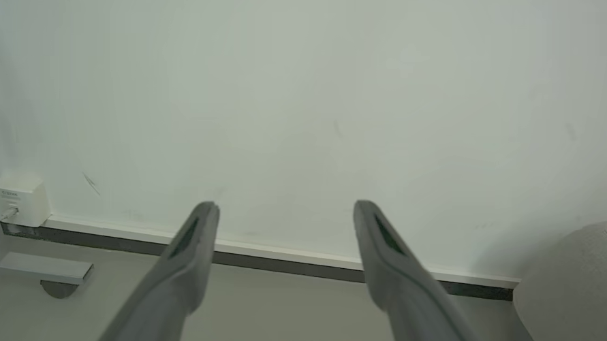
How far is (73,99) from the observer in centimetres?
56.8

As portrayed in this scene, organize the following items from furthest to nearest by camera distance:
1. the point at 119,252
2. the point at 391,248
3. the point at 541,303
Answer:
1. the point at 119,252
2. the point at 541,303
3. the point at 391,248

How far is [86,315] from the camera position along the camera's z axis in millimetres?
573

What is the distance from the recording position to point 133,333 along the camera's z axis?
0.062 metres

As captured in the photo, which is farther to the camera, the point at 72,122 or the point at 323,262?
the point at 323,262

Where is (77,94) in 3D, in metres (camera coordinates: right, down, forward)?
(-0.404, -0.138, 0.564)

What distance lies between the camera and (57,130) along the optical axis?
23.34 inches

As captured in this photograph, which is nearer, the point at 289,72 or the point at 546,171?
the point at 289,72

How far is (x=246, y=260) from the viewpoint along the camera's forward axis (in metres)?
0.749

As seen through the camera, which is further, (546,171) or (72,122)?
(546,171)

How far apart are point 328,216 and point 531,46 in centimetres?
45.9

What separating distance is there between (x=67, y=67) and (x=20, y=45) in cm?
8.4

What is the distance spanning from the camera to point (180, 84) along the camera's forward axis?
56.5 centimetres

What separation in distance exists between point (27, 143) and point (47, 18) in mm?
249

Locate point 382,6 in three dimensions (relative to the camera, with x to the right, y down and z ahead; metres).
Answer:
(0.120, -0.251, 0.526)

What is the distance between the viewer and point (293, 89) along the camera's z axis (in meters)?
0.578

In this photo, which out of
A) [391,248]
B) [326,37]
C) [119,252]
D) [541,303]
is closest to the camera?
[391,248]

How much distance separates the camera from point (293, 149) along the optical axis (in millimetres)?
631

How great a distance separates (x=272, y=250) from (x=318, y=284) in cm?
13.7

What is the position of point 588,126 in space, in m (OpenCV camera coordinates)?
(0.520, -0.079, 0.631)

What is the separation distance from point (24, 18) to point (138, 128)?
24.7cm

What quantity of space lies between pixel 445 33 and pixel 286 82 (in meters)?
0.264

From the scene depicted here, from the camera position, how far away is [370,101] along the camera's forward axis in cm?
59.4
